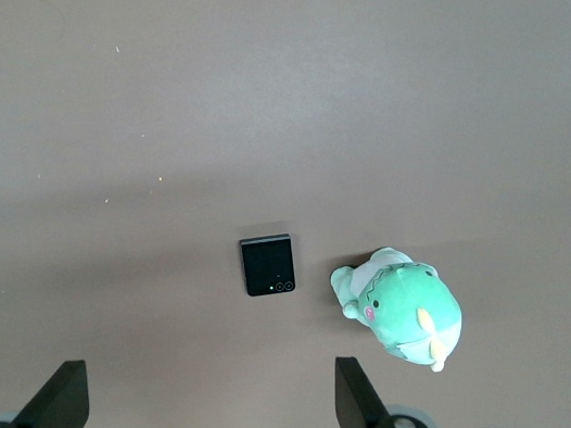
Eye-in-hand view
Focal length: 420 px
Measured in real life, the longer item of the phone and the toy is the toy.
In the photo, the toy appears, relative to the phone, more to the right.
